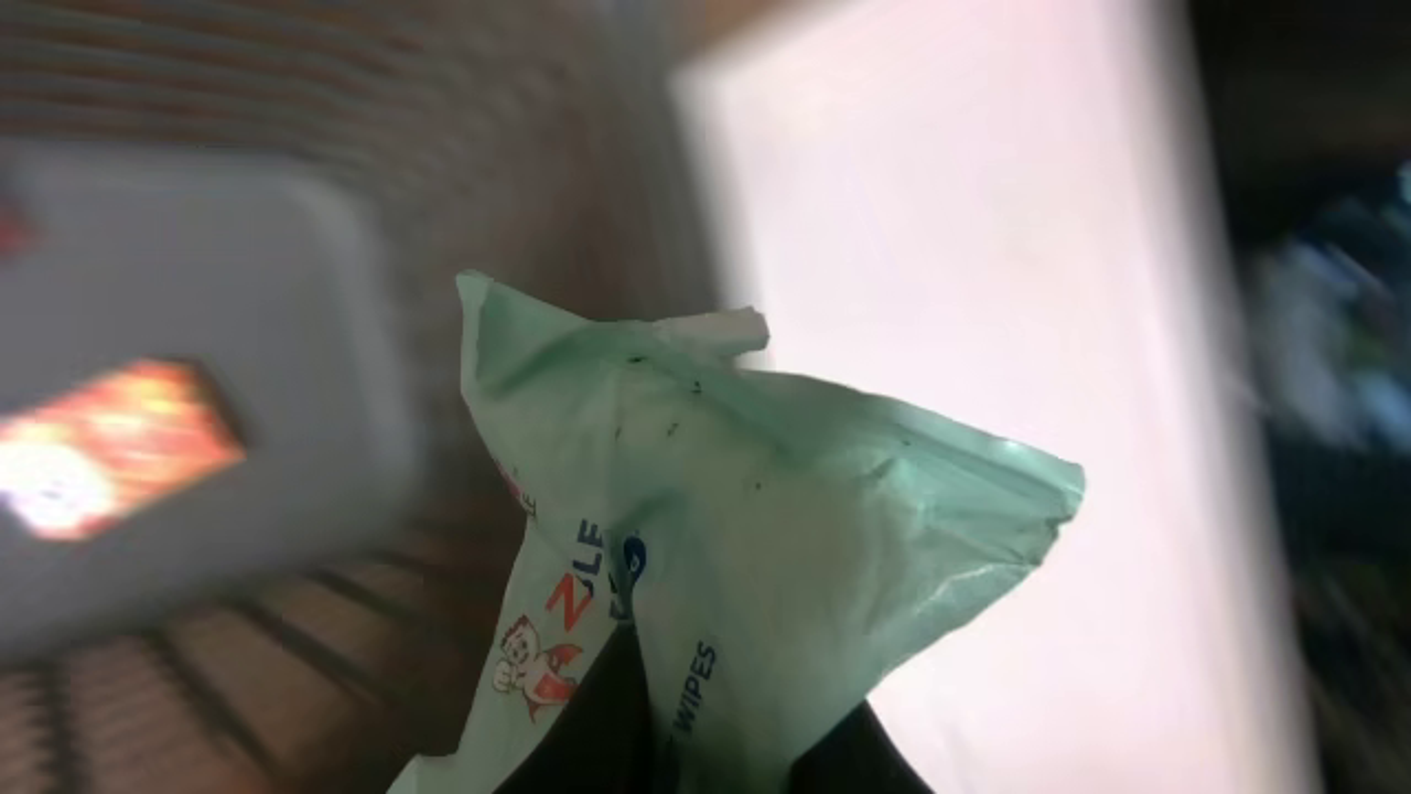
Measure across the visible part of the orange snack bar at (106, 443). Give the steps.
Physical size ≈ 6.4 cm
Opposite edges: (78, 386), (139, 508)
Apparent size = √((139 - 78)² + (508 - 386)²) = 136 px
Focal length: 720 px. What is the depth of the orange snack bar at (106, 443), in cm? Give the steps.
Depth = focal length · physical size / apparent size = 720 · 6.4 / 136 = 33.9 cm
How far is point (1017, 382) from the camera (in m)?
0.512
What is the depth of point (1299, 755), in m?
0.472
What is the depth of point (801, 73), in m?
0.558
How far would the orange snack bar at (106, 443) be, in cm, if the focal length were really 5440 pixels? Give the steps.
Depth = focal length · physical size / apparent size = 5440 · 6.4 / 136 = 256.0 cm
